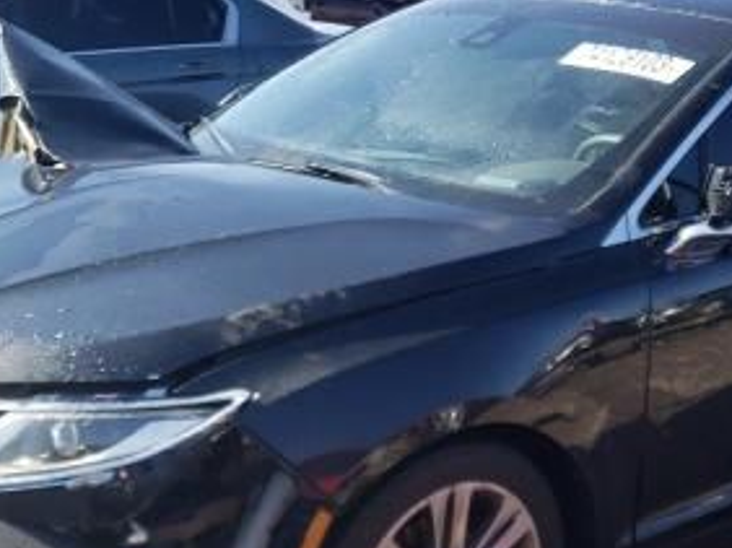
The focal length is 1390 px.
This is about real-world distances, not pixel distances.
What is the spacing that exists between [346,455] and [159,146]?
1.55 m

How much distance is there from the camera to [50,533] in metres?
2.44

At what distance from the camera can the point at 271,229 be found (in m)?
3.07

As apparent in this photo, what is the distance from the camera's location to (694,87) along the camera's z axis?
3.49 m

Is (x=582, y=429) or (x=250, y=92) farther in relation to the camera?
(x=250, y=92)

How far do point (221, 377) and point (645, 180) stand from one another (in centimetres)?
126

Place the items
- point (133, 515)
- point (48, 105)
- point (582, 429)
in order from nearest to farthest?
point (133, 515) → point (582, 429) → point (48, 105)

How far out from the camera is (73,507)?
244cm

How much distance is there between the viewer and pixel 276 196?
3.31m

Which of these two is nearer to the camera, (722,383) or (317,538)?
(317,538)

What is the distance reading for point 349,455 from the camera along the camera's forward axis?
2.64m

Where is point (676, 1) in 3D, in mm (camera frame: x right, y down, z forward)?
(879, -768, 3986)

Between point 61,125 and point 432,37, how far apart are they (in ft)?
3.61

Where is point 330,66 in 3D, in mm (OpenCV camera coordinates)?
(-103, -626, 4328)

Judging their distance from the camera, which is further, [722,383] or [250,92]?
[250,92]

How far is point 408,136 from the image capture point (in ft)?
12.3

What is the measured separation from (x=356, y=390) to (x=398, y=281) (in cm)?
30

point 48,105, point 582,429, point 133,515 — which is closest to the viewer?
point 133,515

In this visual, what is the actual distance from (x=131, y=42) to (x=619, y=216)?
4.14m

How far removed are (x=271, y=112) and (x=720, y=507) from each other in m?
1.72

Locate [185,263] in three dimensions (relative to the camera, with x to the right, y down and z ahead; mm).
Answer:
(-367, -19, 2889)

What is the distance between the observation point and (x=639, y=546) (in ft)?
10.9

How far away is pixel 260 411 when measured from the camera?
8.43 feet
